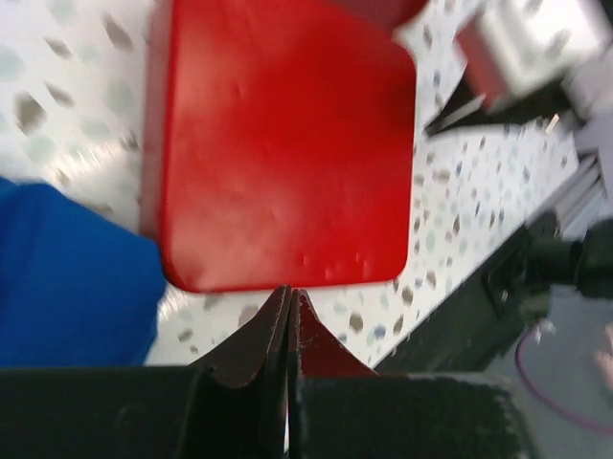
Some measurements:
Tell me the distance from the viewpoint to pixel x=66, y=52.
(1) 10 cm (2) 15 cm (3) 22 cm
3

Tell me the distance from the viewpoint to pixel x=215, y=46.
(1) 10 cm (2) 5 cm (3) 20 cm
3

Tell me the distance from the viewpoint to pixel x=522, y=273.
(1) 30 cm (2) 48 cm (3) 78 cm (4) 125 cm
2

